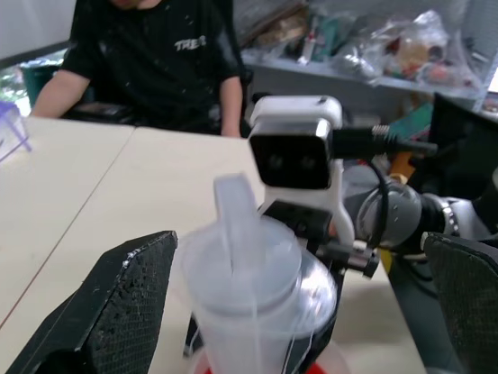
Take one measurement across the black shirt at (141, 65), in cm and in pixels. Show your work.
True size ≈ 49.6 cm
Edges: (63, 65), (239, 65)
Size in pixels = 239 - 63 = 176 px
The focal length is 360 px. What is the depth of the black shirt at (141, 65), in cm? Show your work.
Depth = focal length * true size / size in pixels = 360 * 49.6 / 176 = 101.5 cm
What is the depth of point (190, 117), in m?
1.03
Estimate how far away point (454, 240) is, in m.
0.09
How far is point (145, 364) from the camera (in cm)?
7.7
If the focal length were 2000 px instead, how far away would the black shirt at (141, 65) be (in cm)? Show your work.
Depth = focal length * true size / size in pixels = 2000 * 49.6 / 176 = 563.6 cm
